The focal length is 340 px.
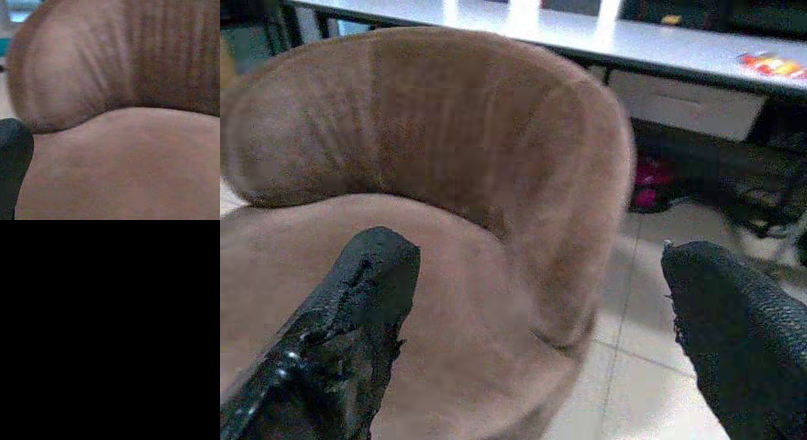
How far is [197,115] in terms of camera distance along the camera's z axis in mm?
868

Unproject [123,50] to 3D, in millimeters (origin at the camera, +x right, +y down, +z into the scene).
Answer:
(34, -154, 871)

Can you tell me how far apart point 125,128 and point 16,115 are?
0.271 m

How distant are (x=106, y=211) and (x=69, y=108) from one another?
1.040 ft

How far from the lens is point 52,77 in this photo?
80.2 centimetres

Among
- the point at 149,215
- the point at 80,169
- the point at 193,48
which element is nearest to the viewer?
the point at 149,215

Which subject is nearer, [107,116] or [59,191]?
[59,191]

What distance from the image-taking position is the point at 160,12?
33.09 inches

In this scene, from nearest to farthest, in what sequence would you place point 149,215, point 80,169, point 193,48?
point 149,215 < point 80,169 < point 193,48

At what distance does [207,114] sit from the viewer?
871 millimetres

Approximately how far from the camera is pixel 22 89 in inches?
31.07

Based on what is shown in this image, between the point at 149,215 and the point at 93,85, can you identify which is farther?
the point at 93,85

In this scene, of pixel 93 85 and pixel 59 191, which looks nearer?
pixel 59 191

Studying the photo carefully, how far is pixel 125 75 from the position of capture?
0.892m

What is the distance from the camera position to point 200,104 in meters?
0.865

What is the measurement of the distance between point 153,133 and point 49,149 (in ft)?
0.813

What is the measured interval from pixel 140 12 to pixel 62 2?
0.646ft

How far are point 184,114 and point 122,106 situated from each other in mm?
171

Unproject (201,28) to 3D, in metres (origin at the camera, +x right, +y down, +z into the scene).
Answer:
(0.220, -0.196, 0.813)

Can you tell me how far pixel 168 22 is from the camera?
0.837 meters

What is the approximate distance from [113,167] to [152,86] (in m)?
0.290

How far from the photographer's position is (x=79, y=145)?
776mm

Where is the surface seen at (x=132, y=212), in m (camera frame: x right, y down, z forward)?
(0.040, 0.182, 0.597)
